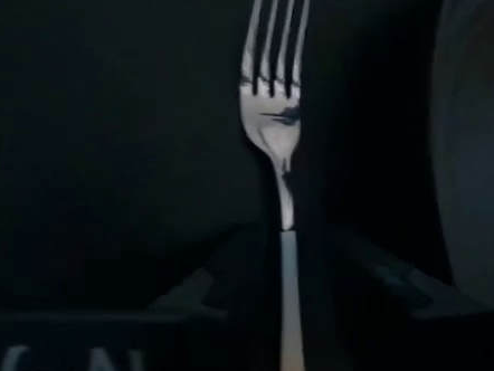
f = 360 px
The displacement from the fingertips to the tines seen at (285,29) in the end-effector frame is 4 millimetres left, 61 millimetres up and 39 millimetres forward.
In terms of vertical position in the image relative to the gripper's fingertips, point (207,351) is further down.
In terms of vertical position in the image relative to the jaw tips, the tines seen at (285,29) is further up.
